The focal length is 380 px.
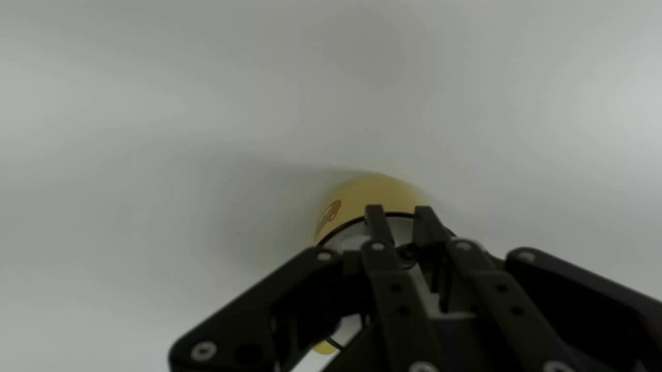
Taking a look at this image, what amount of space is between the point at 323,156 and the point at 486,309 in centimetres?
18.7

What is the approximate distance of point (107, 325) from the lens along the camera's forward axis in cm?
31.7

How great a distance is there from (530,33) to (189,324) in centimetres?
33.0

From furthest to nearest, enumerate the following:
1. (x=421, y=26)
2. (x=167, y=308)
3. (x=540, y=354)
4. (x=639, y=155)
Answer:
1. (x=167, y=308)
2. (x=639, y=155)
3. (x=421, y=26)
4. (x=540, y=354)

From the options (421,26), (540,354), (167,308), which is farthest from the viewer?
(167,308)

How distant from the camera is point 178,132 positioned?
10.24 inches

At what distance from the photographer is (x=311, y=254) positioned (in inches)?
4.75

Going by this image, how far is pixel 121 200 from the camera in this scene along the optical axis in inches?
10.96

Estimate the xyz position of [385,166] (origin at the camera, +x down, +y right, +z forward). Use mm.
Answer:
(-15, 37, 267)

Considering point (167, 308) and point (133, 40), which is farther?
point (167, 308)

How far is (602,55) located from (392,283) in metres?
0.234

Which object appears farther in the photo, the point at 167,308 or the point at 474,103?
the point at 167,308

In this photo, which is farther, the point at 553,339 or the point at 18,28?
the point at 18,28

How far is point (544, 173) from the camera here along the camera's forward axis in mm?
267

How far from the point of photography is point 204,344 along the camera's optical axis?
85 mm

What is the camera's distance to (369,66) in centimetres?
24.4

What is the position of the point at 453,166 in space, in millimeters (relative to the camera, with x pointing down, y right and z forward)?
(-15, 84, 266)

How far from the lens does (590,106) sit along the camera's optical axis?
251mm

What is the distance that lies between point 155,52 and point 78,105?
67 millimetres

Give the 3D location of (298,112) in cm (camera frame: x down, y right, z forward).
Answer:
(-5.1, -2.3, 25.5)

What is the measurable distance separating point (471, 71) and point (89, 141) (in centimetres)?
26.3

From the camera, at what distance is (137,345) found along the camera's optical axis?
1.062 feet

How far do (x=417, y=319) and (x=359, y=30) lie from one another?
7.77 inches
